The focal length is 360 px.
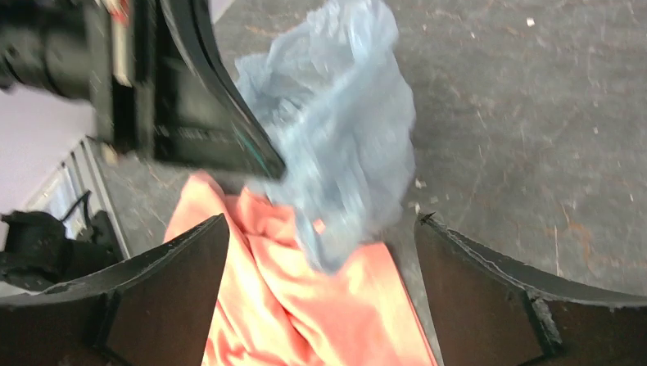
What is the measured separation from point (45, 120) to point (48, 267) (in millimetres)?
362

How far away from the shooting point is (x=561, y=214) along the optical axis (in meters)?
0.291

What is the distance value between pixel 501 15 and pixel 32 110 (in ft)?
2.484

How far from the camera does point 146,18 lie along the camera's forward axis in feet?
0.573

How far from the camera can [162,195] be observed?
21.09 inches

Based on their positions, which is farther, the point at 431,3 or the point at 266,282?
the point at 431,3

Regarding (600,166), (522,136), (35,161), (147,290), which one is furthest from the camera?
(35,161)

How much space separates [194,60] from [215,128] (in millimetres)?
40

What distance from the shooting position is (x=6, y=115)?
2.001ft

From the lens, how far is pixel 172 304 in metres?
0.094

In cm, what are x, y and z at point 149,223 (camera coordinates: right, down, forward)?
(-26.0, 6.1, 52.8)

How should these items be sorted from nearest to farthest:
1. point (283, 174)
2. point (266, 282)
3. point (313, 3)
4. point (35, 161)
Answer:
point (283, 174) → point (266, 282) → point (313, 3) → point (35, 161)

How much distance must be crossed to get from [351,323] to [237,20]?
0.522 metres

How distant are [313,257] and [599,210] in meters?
0.237

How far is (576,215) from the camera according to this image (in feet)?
0.938

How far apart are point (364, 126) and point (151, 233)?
422 mm

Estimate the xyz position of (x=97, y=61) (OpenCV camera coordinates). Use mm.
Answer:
(-114, -61, 176)

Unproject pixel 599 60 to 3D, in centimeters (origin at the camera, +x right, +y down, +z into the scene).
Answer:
(25.0, -11.1, 31.7)

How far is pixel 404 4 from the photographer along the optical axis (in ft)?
1.458

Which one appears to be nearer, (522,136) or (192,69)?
(192,69)

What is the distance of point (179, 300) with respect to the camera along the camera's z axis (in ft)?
0.325

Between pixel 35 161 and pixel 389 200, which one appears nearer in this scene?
pixel 389 200

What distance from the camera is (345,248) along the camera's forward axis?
21.4cm
